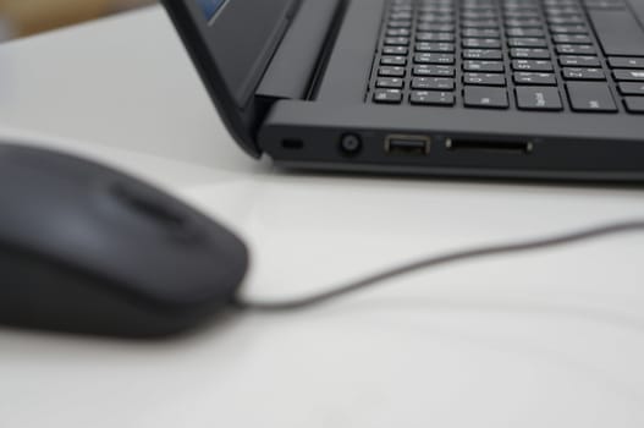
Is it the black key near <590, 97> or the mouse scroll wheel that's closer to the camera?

mouse scroll wheel

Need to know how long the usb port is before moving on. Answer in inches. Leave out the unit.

0.5

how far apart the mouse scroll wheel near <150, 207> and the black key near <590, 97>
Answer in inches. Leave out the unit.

5.7

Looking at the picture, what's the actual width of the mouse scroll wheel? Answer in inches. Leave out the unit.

0.2

